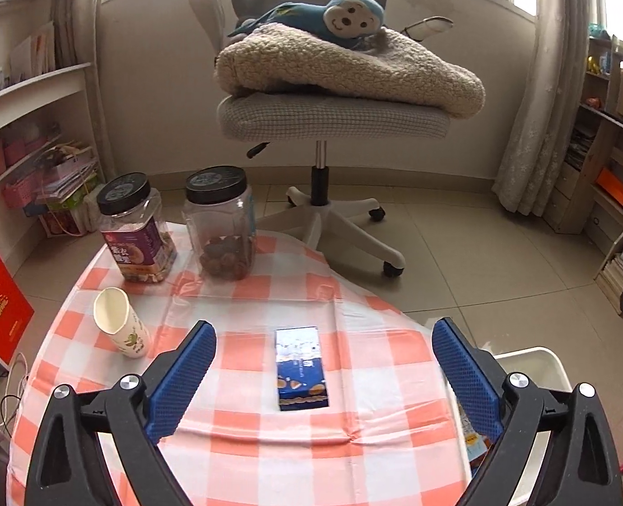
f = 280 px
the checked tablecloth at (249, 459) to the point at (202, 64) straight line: 1.286 metres
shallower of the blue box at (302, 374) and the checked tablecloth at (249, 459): the checked tablecloth
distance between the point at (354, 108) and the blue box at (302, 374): 0.410 metres
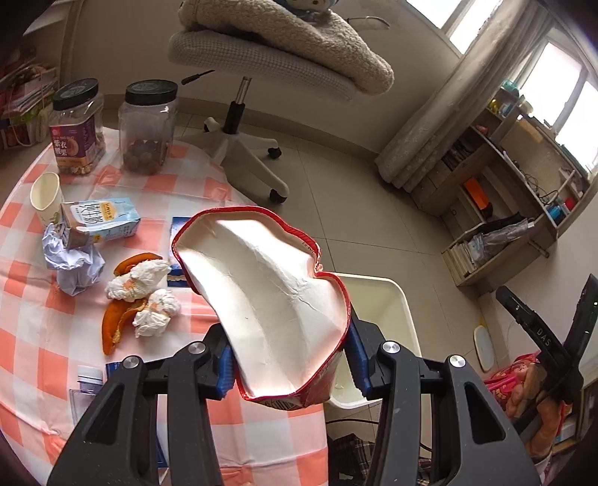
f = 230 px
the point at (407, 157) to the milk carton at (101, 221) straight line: 1.417 metres
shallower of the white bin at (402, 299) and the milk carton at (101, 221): the milk carton
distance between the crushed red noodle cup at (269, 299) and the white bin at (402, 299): 0.420 metres
